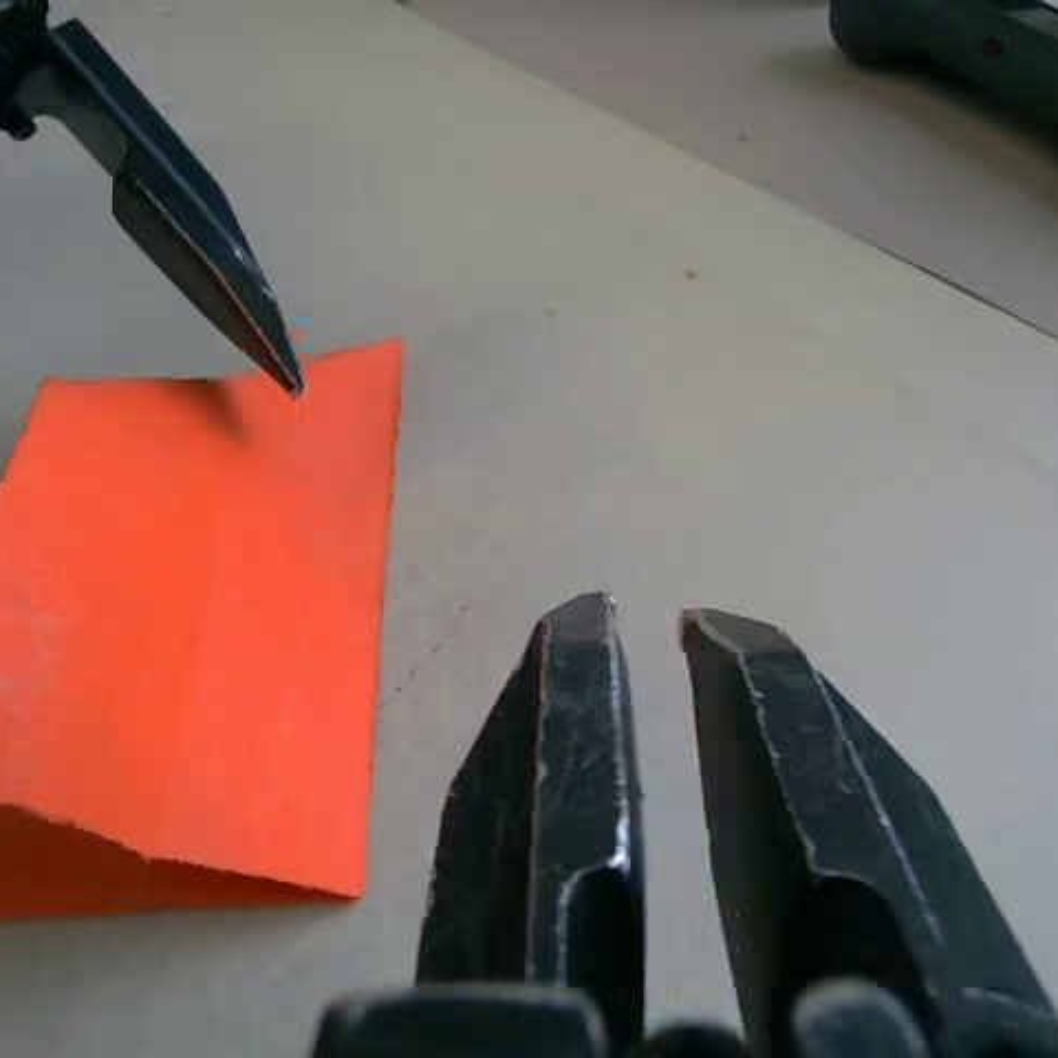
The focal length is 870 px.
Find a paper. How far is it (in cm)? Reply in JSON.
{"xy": [137, 704], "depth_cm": 12.9}
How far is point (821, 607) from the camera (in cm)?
19.1
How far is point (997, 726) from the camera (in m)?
0.18
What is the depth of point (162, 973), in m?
0.14
